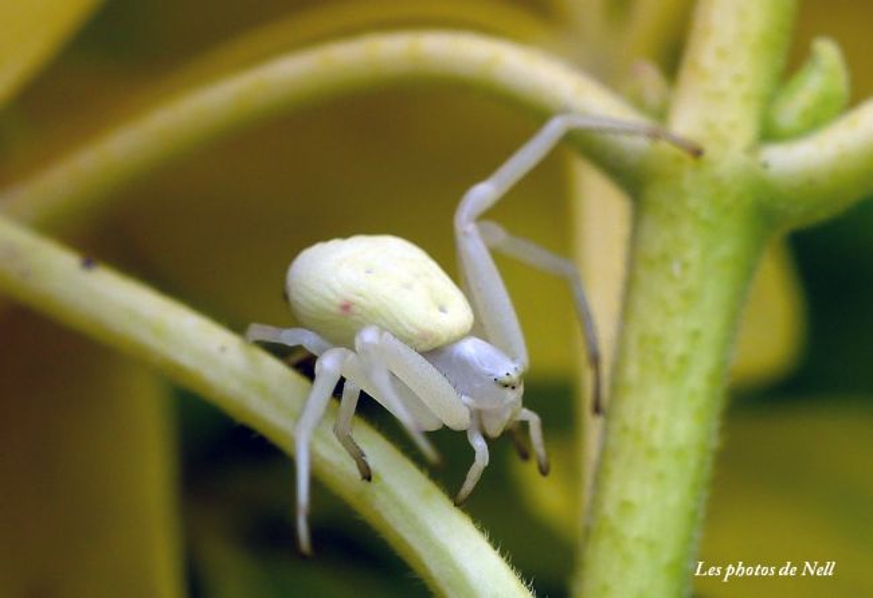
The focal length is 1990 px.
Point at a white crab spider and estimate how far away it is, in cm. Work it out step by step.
Pixel: (427, 324)
Edge pixels: (298, 445), (653, 126)
Size in the image = √((653 - 298)² + (445 - 126)²) = 477 px
Real size ≈ 1.7 cm
Depth = focal length · real size / size in the image = 1990 · 1.7 / 477 = 7.1 cm
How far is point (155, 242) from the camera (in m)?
0.092
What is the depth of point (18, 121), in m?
0.093
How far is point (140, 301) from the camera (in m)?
0.068
